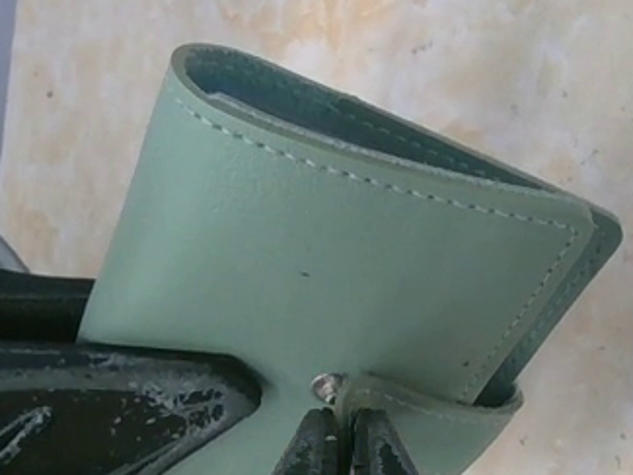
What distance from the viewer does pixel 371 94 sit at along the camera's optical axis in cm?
28.6

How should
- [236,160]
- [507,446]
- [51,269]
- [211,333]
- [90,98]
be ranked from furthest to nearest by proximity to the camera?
[51,269] > [90,98] > [507,446] > [211,333] > [236,160]

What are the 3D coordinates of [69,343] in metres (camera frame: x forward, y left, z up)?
(0.150, 0.043, -0.019)

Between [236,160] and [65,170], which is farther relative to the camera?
[65,170]

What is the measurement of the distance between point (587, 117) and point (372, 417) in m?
0.12

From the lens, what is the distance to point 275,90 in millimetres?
130

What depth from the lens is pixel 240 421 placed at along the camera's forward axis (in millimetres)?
155

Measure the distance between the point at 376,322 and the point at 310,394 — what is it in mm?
22

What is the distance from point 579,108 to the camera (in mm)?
217

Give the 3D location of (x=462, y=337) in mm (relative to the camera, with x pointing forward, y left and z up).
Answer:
(136, -24, -17)

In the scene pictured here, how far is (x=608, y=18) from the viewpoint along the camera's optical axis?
211 mm

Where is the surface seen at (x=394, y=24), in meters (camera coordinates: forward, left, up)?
(0.277, -0.026, 0.068)

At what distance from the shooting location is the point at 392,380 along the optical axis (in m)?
0.14

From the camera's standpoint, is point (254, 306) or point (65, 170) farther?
point (65, 170)

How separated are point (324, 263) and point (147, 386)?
0.131 ft

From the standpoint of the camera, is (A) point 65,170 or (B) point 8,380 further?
(A) point 65,170

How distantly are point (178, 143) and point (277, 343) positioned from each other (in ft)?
0.13

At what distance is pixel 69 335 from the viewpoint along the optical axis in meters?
0.16

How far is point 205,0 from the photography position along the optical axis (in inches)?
14.88

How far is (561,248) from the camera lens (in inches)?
4.89

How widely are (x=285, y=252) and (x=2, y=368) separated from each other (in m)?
0.06

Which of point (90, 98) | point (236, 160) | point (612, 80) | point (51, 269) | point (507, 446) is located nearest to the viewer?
point (236, 160)
